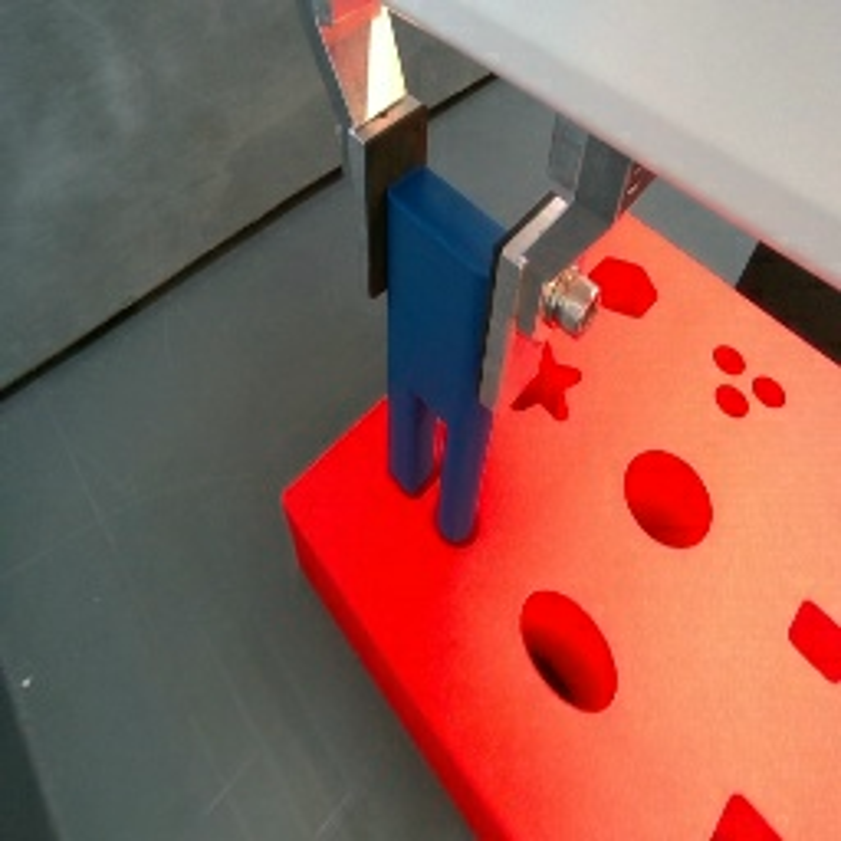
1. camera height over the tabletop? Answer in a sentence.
The lens's height over the tabletop is 23.0 centimeters.
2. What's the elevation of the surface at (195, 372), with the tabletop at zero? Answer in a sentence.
The surface at (195, 372) is 0.0 centimeters above the tabletop.
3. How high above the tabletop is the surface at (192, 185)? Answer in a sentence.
Relative to the tabletop, the height of the surface at (192, 185) is 3.2 centimeters.
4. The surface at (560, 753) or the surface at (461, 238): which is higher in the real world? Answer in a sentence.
Of the surface at (560, 753) and the surface at (461, 238), the surface at (461, 238) is higher.
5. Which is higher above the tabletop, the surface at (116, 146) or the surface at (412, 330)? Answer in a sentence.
Of the surface at (116, 146) and the surface at (412, 330), the surface at (412, 330) is higher.
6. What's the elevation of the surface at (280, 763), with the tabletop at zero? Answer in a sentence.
The surface at (280, 763) is 0.0 centimeters above the tabletop.
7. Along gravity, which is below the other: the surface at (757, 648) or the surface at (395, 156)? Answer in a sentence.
The one that's lower is the surface at (757, 648).
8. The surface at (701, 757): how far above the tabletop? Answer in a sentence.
Measured up from the tabletop, the surface at (701, 757) is at 4.9 centimeters.
